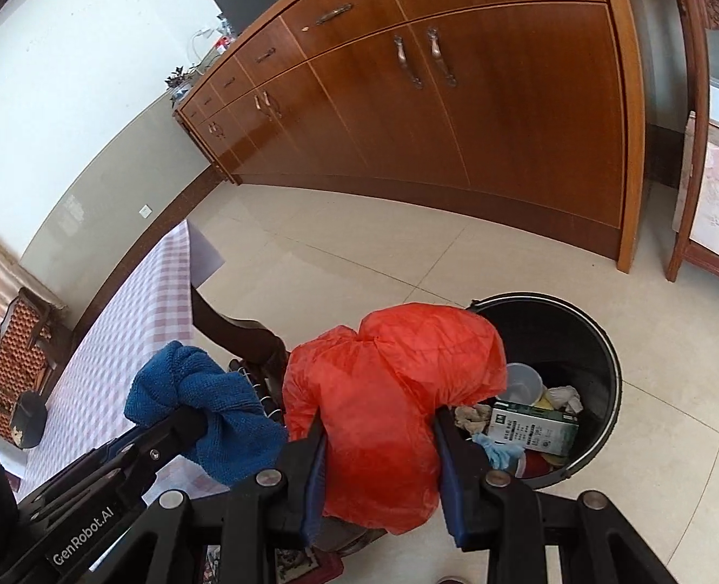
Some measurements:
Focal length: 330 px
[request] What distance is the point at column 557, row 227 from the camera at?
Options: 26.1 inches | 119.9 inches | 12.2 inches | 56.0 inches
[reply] 26.1 inches
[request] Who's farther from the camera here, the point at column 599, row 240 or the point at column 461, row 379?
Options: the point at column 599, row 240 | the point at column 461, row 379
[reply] the point at column 599, row 240
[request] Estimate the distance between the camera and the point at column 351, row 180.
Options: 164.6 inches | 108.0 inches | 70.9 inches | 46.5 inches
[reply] 46.5 inches
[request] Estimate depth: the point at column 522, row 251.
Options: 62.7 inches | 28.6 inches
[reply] 28.6 inches
